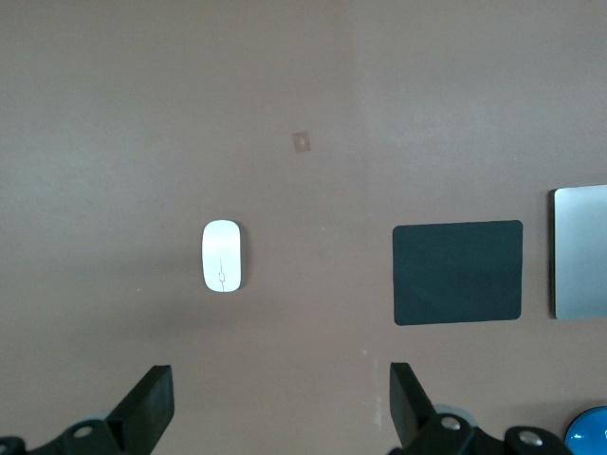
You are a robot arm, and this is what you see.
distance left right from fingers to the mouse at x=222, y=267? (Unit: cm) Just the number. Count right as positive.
-12.0

